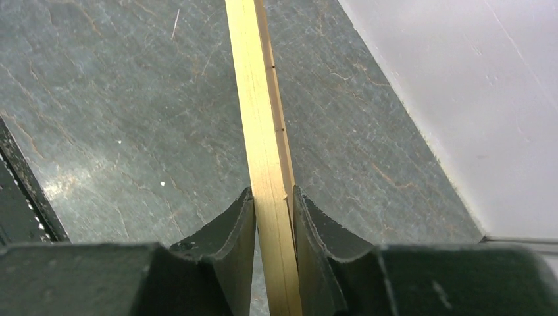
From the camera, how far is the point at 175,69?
524mm

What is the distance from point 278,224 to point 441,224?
25.08 inches

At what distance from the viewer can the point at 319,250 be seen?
6.9 cm

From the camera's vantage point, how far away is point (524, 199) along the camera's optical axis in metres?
0.578

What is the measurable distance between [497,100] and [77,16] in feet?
2.546

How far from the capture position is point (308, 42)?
0.632 metres

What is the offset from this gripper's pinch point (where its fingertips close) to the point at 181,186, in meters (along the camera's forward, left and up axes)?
(0.331, 0.161, -0.029)

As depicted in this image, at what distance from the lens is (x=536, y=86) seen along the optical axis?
472 millimetres

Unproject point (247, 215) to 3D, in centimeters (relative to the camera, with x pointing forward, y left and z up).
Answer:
(10.5, 1.1, -2.1)

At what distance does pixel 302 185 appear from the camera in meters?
0.550

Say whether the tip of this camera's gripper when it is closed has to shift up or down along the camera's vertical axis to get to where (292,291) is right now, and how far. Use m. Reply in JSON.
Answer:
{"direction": "down", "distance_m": 0.039}

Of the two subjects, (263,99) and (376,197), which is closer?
(263,99)

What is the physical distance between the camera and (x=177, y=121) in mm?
503

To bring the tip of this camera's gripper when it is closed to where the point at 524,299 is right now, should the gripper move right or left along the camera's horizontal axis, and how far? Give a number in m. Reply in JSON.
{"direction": "right", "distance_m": 0.027}

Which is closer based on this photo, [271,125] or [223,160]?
[271,125]

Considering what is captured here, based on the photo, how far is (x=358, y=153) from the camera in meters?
0.607

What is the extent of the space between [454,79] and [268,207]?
1.980ft

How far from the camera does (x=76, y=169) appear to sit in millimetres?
438

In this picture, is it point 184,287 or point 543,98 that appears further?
point 543,98

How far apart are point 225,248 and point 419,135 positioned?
699 millimetres

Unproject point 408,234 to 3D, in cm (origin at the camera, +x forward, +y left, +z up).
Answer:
(60.0, -27.7, -15.9)

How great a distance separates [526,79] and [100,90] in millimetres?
722

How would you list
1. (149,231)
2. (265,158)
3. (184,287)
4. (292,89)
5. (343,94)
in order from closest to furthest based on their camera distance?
1. (184,287)
2. (265,158)
3. (149,231)
4. (292,89)
5. (343,94)

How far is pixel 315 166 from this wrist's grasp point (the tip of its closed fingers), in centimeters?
42.6

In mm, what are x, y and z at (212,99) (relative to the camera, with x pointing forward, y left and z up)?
(533, 123, 113)

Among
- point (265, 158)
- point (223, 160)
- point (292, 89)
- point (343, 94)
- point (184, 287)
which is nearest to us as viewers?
point (184, 287)

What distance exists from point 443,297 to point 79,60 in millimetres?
595
